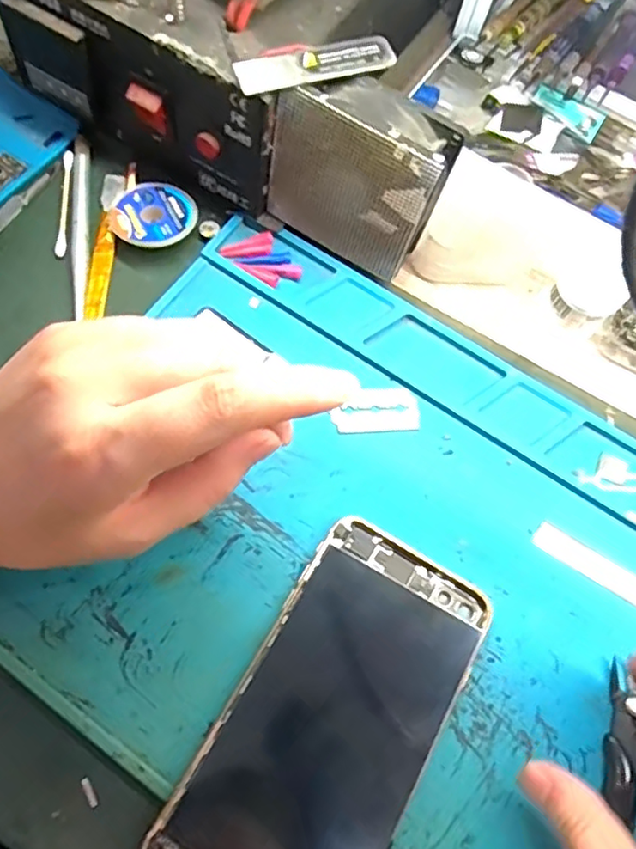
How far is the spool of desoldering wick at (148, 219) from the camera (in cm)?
32.4
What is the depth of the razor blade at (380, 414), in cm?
29.6
